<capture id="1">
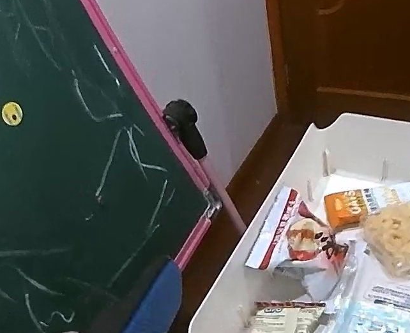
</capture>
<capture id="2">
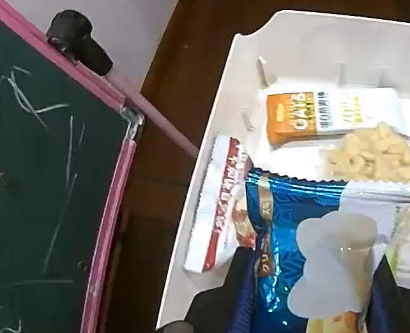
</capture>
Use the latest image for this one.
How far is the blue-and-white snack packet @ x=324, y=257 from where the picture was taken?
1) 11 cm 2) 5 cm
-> 1)
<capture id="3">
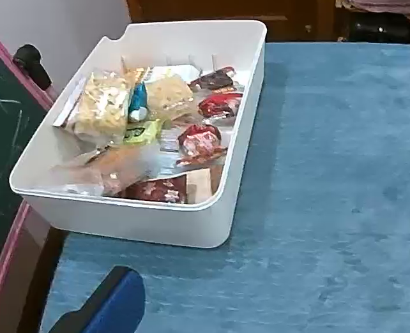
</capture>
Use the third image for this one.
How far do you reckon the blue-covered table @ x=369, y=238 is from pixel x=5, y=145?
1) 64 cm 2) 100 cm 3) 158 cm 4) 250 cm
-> 1)
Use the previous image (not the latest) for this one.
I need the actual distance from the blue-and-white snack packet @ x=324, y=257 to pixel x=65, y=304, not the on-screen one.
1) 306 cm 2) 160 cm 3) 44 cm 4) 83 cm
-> 3)
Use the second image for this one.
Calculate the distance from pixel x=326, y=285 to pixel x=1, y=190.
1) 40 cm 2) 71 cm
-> 1)
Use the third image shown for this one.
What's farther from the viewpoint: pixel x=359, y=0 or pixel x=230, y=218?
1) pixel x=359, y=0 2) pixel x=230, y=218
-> 1)
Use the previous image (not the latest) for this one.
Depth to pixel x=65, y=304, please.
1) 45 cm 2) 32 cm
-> 1)
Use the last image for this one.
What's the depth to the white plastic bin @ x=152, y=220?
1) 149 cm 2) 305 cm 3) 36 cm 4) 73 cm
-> 3)
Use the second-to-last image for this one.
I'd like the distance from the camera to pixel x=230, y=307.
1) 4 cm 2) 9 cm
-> 2)
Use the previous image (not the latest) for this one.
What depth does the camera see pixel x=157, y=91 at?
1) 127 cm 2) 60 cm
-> 1)
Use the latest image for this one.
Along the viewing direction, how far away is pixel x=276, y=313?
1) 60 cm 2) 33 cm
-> 2)
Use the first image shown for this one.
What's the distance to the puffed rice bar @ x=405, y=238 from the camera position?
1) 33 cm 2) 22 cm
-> 1)
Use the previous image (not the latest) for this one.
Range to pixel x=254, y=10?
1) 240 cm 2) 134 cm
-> 2)
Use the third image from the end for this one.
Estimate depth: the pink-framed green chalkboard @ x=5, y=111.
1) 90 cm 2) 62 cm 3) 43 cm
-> 3)
